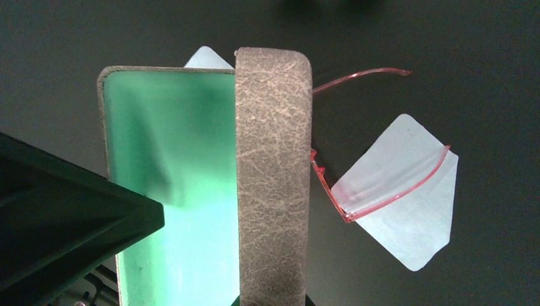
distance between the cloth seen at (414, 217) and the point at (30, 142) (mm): 495
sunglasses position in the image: (341, 197)
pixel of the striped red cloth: Not found
